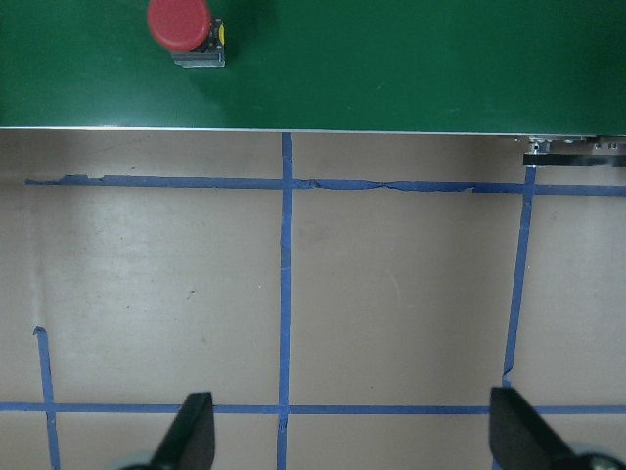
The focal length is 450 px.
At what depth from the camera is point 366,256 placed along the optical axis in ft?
1.501

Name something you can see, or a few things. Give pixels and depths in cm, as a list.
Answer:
- red button (181, 22): 29.3 cm

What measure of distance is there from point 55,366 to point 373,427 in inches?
13.46

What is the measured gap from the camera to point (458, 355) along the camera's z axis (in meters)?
0.481

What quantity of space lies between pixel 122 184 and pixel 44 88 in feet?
0.364

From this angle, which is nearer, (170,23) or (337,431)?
(170,23)

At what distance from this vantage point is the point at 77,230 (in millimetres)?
445

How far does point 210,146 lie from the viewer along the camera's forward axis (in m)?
0.433

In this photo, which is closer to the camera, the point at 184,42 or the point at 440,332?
the point at 184,42

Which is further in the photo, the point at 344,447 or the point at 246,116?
the point at 344,447

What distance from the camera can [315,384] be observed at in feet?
1.586

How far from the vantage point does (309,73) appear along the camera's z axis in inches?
13.89

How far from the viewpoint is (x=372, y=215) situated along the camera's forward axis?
45.0 centimetres

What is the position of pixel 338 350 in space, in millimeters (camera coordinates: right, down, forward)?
(25, 120, 476)

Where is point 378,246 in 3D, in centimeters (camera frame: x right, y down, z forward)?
(6.3, 1.1, 45.6)

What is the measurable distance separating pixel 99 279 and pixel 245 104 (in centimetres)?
24.0

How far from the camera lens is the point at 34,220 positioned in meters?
0.442

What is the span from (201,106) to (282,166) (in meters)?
0.107
